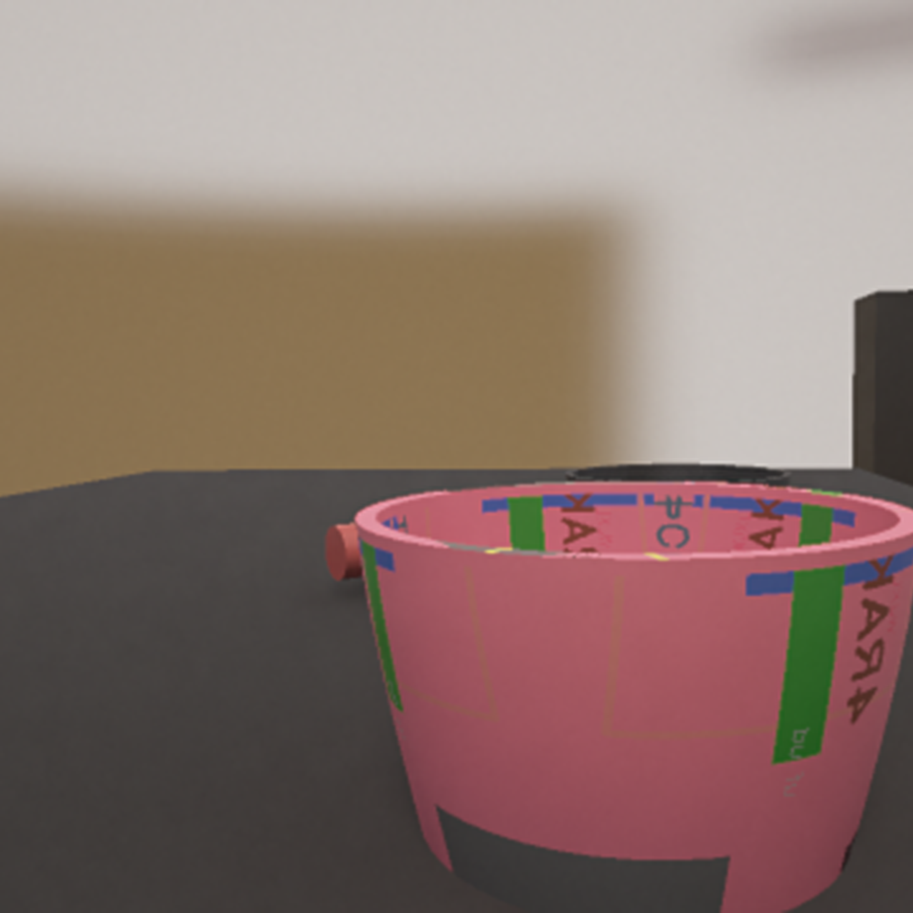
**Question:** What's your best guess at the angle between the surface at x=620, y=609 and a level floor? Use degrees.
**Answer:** Roughly 84 degrees

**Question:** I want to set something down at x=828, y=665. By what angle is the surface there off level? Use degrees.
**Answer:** Roughly 81 degrees

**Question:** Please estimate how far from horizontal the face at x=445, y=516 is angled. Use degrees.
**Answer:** Roughly 85 degrees

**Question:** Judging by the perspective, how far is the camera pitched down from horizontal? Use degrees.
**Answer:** Roughly 4 degrees

